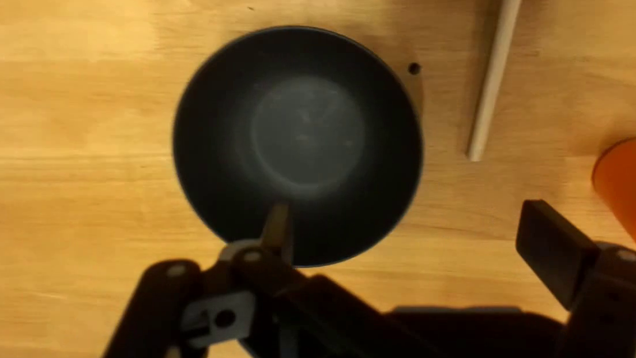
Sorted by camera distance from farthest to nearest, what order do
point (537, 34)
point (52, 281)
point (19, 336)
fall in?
point (19, 336) → point (52, 281) → point (537, 34)

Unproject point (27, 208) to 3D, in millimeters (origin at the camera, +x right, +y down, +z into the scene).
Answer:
(-281, 29, 419)

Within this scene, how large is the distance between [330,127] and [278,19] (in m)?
0.09

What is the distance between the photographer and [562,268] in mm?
131

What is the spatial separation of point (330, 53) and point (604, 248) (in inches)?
8.93

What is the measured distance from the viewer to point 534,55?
12.25 inches

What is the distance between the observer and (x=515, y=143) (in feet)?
1.11

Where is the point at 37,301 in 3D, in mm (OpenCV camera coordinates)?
(-297, 130, 461)

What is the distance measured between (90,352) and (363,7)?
0.46m

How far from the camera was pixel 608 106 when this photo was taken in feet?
1.04

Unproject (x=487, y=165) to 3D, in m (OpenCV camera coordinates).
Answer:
(0.141, -0.012, 0.348)

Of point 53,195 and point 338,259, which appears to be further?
point 53,195

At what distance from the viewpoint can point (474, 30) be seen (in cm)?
31.0

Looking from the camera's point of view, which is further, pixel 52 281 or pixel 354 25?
pixel 52 281

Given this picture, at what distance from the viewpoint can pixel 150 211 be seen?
40.3cm

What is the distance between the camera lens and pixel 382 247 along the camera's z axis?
1.273ft

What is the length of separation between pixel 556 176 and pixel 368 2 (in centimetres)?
20.7

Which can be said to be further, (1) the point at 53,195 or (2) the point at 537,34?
(1) the point at 53,195

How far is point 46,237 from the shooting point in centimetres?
42.8

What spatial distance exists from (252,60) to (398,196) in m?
0.14

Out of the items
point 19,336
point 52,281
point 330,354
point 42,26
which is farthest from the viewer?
point 19,336

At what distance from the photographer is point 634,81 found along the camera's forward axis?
30.9cm

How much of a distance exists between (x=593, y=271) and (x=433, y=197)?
10.43 inches
